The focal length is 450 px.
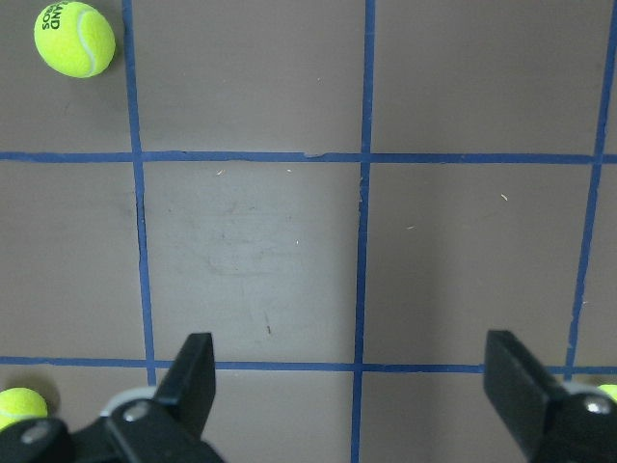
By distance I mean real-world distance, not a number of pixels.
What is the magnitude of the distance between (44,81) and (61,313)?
0.838ft

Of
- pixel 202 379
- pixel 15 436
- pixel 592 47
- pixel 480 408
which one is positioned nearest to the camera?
pixel 15 436

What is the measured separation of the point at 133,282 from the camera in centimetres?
50.7

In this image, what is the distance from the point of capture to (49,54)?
0.404 metres

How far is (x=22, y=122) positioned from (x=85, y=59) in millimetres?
123

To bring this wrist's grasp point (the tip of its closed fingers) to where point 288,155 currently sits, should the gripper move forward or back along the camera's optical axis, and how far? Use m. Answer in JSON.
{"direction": "forward", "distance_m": 0.316}

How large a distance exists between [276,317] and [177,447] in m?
0.436

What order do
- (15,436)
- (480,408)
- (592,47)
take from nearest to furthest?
1. (15,436)
2. (592,47)
3. (480,408)

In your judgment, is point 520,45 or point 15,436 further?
point 520,45

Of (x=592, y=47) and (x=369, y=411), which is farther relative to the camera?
(x=369, y=411)

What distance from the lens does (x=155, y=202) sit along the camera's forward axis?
1.600ft

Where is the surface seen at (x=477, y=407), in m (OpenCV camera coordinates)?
(0.190, 0.210, 0.532)

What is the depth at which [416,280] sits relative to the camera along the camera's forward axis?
501mm

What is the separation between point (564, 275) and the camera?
0.497 metres

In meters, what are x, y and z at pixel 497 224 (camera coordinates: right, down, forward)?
(0.196, -0.006, 0.487)

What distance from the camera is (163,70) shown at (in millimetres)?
460

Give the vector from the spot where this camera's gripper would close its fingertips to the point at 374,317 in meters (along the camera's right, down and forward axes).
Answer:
(0.054, 0.061, 0.352)

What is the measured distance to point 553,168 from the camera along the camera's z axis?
47.4cm

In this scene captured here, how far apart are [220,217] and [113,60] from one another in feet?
0.630

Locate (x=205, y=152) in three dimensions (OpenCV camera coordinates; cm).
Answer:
(-11.7, -8.1, 47.6)

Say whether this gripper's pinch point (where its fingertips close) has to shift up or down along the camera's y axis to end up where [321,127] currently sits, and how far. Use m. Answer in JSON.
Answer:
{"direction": "up", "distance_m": 0.145}

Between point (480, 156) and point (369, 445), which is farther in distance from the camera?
point (369, 445)

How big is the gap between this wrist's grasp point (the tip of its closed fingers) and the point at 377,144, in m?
0.342

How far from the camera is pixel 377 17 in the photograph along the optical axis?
0.446 m

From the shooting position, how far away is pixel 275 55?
0.455 meters

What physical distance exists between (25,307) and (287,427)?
1.099 ft

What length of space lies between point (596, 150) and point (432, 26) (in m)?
0.215
